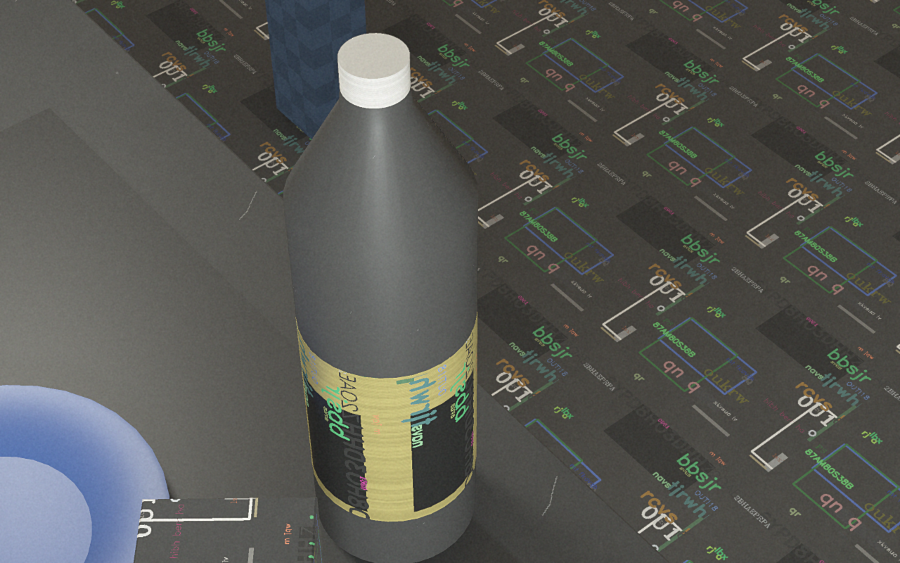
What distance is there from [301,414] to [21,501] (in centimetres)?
16.3

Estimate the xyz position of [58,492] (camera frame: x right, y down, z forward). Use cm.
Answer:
(-21.6, 11.7, 91.0)

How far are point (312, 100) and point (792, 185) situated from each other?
0.690 meters

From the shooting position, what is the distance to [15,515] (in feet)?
2.952

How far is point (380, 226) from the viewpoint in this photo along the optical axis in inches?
27.83

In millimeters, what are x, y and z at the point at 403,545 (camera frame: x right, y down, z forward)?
(-24, 139, 868)

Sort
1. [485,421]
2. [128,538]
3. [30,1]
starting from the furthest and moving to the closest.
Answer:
1. [30,1]
2. [485,421]
3. [128,538]

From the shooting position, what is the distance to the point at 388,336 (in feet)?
2.451

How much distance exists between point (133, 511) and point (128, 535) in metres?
0.015

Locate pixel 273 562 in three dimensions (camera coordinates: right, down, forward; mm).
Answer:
(-69, 110, 643)

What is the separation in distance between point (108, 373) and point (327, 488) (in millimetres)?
188

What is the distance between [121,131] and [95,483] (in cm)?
30.3

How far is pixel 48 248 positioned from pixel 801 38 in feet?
5.739

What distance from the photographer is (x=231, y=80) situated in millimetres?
2499

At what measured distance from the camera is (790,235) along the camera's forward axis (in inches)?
89.14

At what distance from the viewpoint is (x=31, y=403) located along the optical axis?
0.942 metres

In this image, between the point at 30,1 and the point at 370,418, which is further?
the point at 30,1

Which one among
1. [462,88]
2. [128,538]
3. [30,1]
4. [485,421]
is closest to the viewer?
[128,538]

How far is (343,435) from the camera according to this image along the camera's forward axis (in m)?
0.809

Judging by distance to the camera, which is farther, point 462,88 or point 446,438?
point 462,88

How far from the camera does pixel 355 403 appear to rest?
2.578ft

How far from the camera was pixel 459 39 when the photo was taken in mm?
2564
